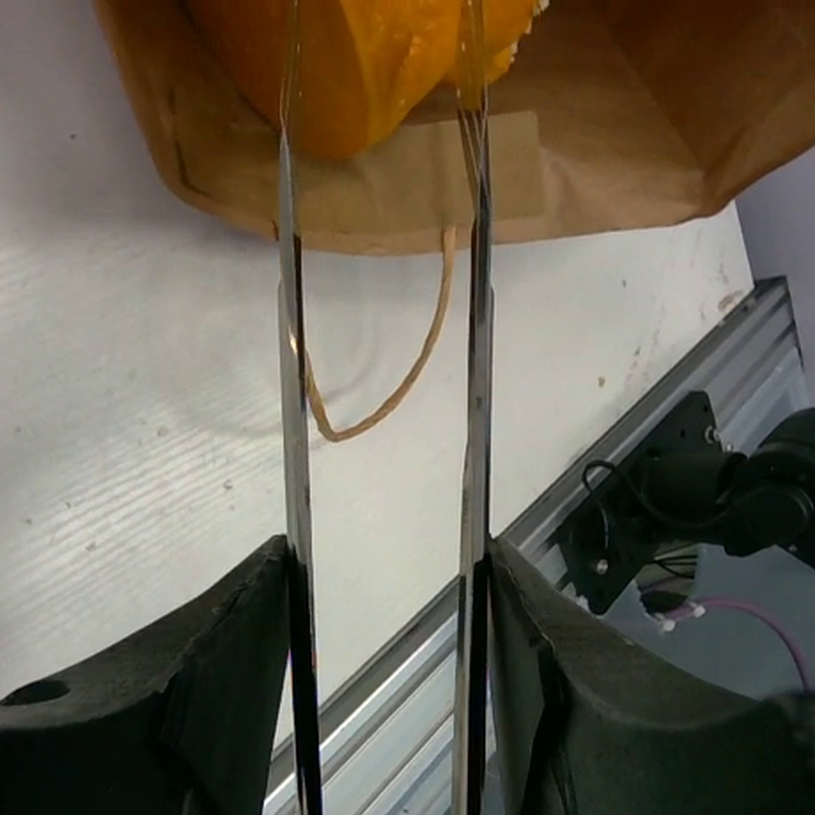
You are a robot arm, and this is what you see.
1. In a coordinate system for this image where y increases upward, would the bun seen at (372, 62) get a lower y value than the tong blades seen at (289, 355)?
no
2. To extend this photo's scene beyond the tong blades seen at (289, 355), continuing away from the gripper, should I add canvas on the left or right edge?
left
